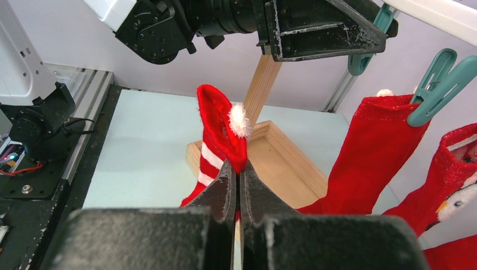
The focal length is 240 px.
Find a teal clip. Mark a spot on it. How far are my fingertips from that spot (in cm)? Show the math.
Where the fingertips would meet: at (237, 162), depth: about 14.9 cm
Teal clip: at (442, 82), depth: about 16.0 cm
Forward = object depth - fingertip depth = 16.0 - 14.9 = 1.1 cm
Right of the fingertips: about 13.7 cm
Down from the fingertips: about -5.2 cm
Distance = sqrt(forward^2 + right^2 + down^2) = sqrt(1.1^2 + 13.7^2 + (-5.2)^2) = 14.7 cm
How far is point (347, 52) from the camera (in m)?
0.197
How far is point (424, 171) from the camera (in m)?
0.549
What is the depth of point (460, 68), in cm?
15.3
